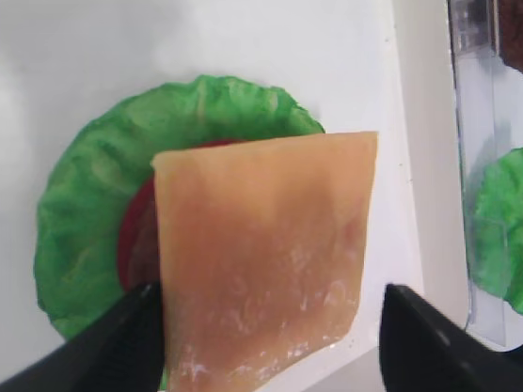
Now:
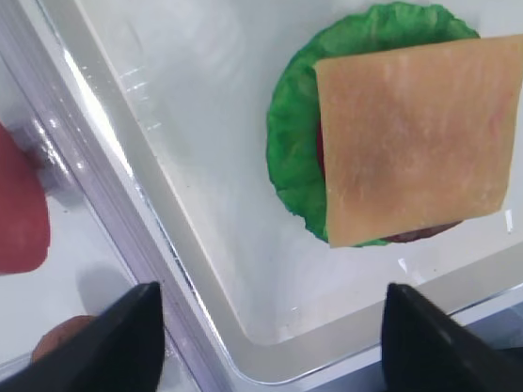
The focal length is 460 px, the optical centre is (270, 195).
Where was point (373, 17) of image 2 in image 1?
[201, 90]
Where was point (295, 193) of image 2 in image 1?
[81, 320]
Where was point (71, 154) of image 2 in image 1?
out of view
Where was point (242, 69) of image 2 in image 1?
[7, 136]
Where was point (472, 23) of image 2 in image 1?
[314, 112]
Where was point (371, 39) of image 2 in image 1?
[197, 117]
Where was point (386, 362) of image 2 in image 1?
on the gripper
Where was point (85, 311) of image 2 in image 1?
out of view
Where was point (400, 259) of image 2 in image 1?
hidden
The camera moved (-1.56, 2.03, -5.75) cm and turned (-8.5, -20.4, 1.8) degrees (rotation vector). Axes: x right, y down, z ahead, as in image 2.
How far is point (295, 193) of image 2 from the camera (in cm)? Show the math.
Match in image 1: (81, 320)
Lens distortion: small
Corrected for the turn = (81, 320) rotated by (8.5, 20.4, -1.8) degrees = (260, 245)
Shift in y = 245 − 193 = 52 px
Pixels from centre = 245 − 195 = 50 px
Depth = (focal length × move down − pixels from centre × move ahead) ÷ shift = (460 × 2.03 − 50 × (-5.75)) ÷ 52 = (933.8 − (-287.5)) ÷ 52 = 1221.3 ÷ 52 = 23.5 cm
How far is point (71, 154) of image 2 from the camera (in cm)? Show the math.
Match in image 1: out of view, so can't triangulate
Estimated depth ≈ 22.9 cm
